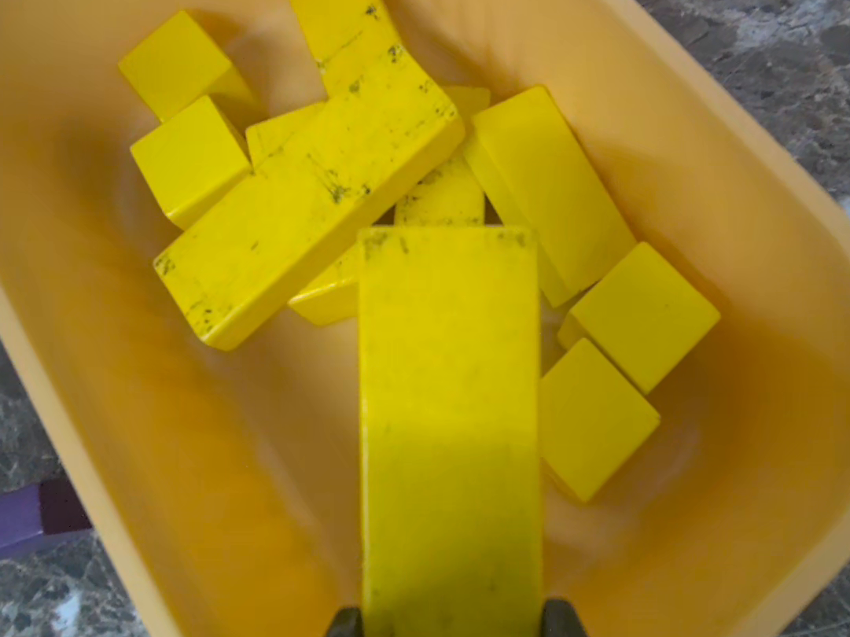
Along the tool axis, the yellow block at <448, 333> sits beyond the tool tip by 1.2cm.
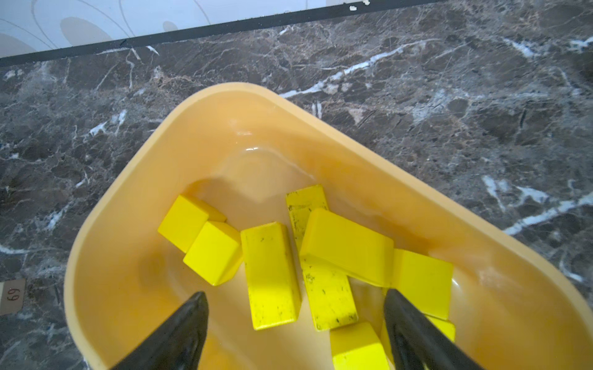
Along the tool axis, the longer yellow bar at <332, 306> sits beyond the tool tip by 2.7cm.
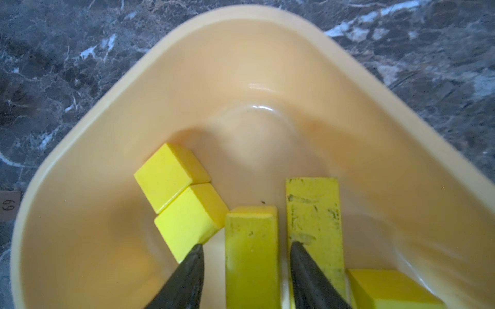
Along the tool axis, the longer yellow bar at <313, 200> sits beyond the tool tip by 1.7cm.
